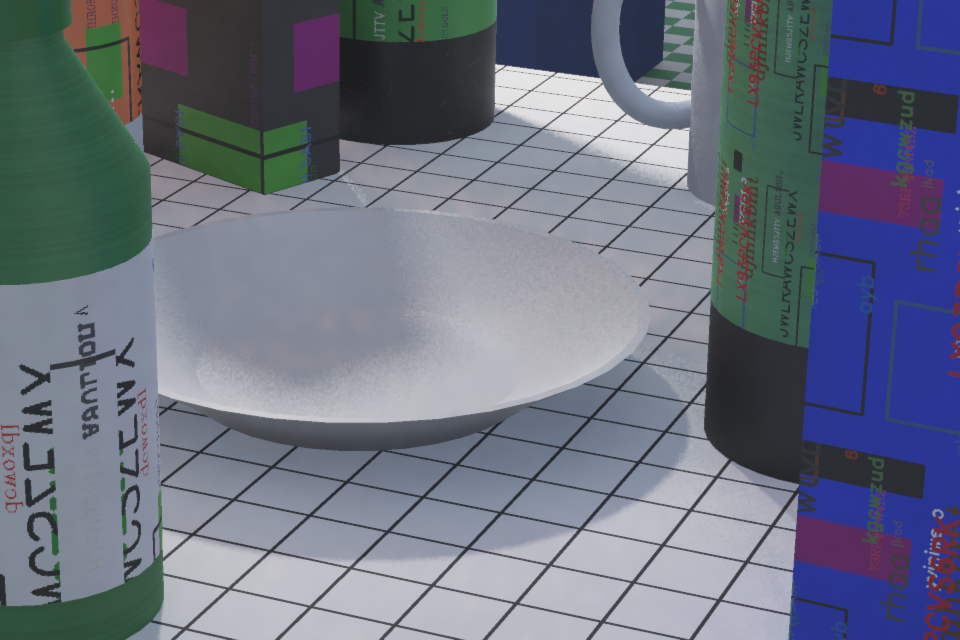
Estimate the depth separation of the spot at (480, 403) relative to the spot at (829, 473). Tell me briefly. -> The depth of the spot at (480, 403) exceeds that of the spot at (829, 473) by 16.1 centimetres.
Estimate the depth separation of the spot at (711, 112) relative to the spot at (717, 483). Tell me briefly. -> The depth of the spot at (711, 112) exceeds that of the spot at (717, 483) by 20.1 centimetres.
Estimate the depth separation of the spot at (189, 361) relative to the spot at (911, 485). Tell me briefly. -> The depth of the spot at (189, 361) exceeds that of the spot at (911, 485) by 19.1 centimetres.
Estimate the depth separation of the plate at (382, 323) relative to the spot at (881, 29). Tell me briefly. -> The depth of the plate at (382, 323) exceeds that of the spot at (881, 29) by 25.6 centimetres.
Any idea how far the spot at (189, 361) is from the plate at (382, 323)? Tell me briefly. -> The distance separating the spot at (189, 361) and the plate at (382, 323) is roughly 6.6 centimetres.
